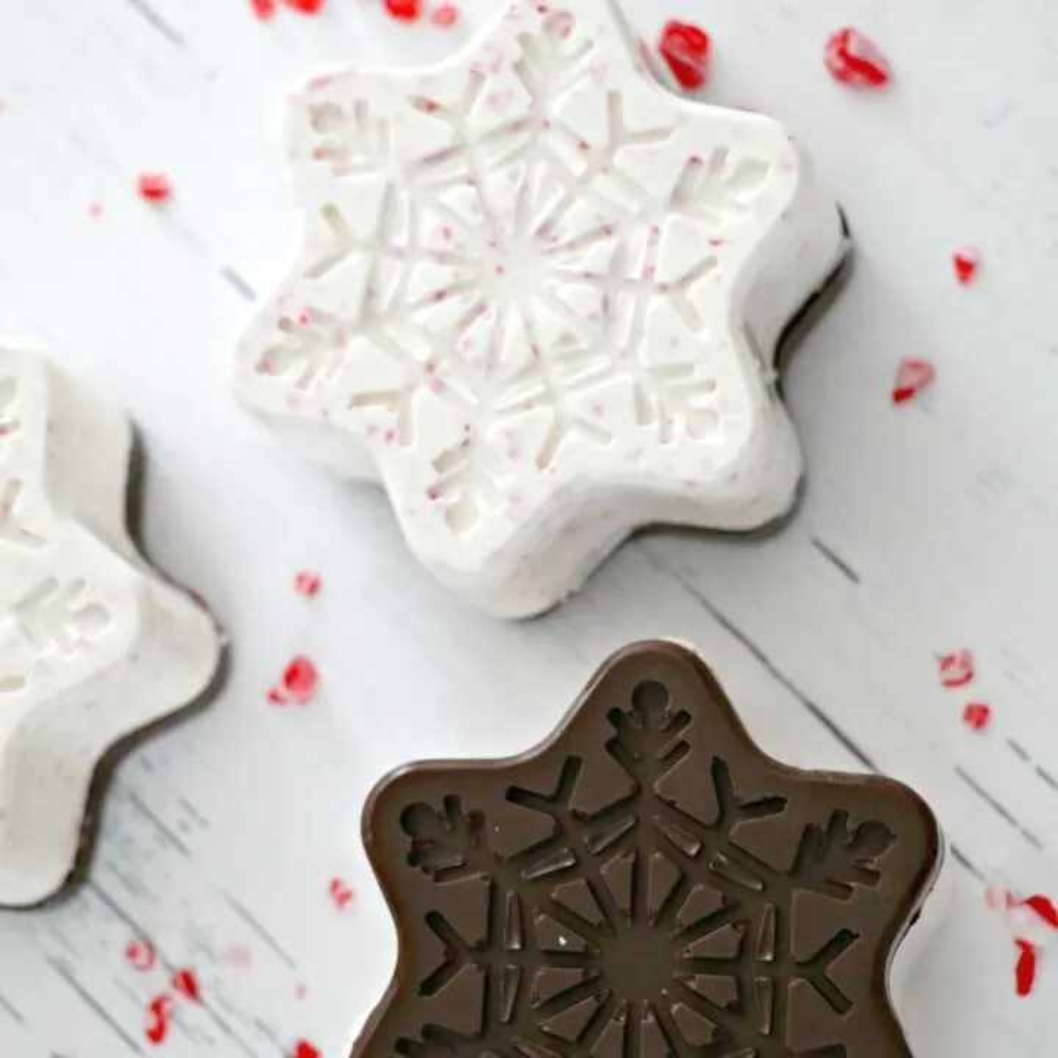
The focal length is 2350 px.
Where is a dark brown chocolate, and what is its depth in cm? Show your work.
Position in the image: (644, 889)
Opposite edges: (388, 898), (935, 876)
Apparent size = sqrt((935 - 388)**2 + (898 - 876)**2) = 547 px
Actual size ~ 5.9 cm
Distance from the camera = focal length * actual size / apparent size = 2350 * 5.9 / 547 = 25.3 cm
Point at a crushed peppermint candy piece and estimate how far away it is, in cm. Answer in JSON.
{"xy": [685, 53], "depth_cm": 27.9}
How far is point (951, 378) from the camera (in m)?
0.28
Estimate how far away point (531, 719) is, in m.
0.28
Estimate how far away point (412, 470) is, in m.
0.26
